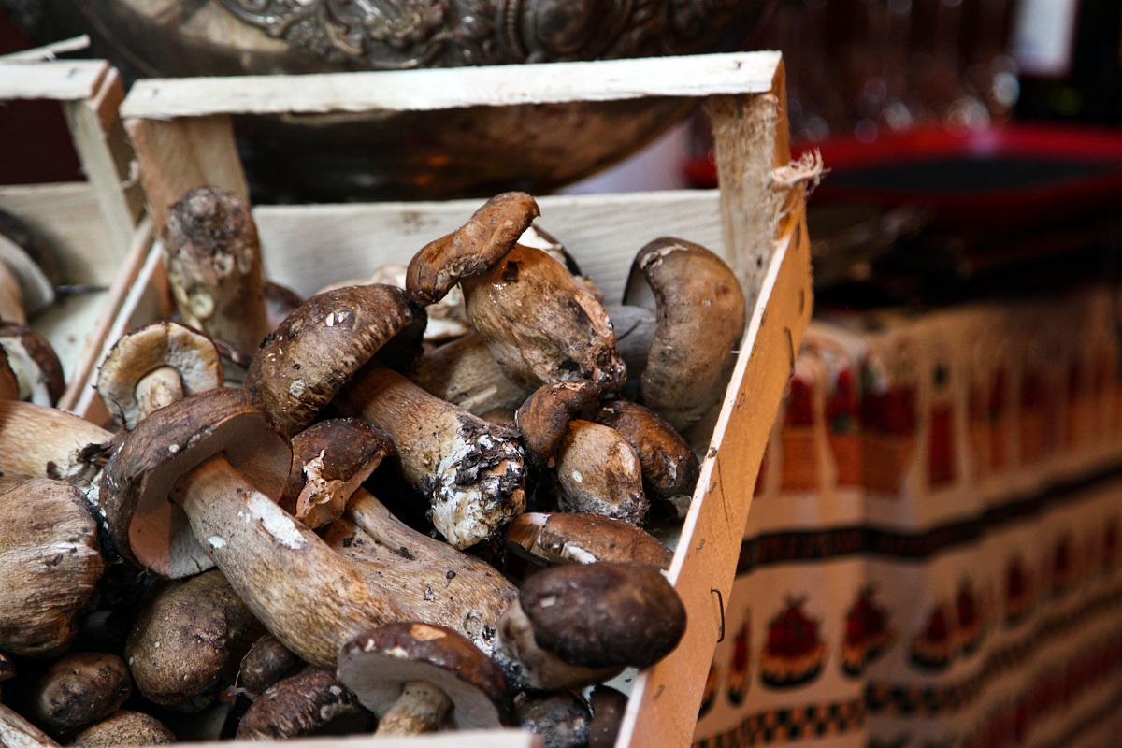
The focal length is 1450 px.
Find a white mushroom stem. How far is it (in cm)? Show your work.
Location: (280, 564)
Edge pixels: (184, 477), (357, 634)
Size in the image = sqrt((357 - 184)**2 + (634 - 477)**2) = 234 px
True size ~ 9.1 cm
Depth = focal length * true size / size in the image = 1450 * 9.1 / 234 = 56.4 cm
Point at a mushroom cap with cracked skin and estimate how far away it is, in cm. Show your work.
Location: (174, 459)
Edge pixels: (116, 544), (257, 403)
Size in the image = sqrt((257 - 116)**2 + (544 - 403)**2) = 199 px
True size ~ 7.7 cm
Depth = focal length * true size / size in the image = 1450 * 7.7 / 199 = 56.1 cm
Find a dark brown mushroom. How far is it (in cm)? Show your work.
Location: (425, 681)
Edge pixels: (340, 658), (512, 706)
Size in the image = sqrt((512 - 340)**2 + (706 - 658)**2) = 179 px
True size ~ 6.4 cm
Depth = focal length * true size / size in the image = 1450 * 6.4 / 179 = 51.8 cm
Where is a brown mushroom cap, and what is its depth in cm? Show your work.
Location: (689, 329)
Edge pixels: (686, 241), (689, 425)
Size in the image = sqrt((689 - 686)**2 + (425 - 241)**2) = 184 px
True size ~ 8.5 cm
Depth = focal length * true size / size in the image = 1450 * 8.5 / 184 = 67.0 cm
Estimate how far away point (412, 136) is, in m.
0.800
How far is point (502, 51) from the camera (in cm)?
77.4
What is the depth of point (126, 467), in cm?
54.8
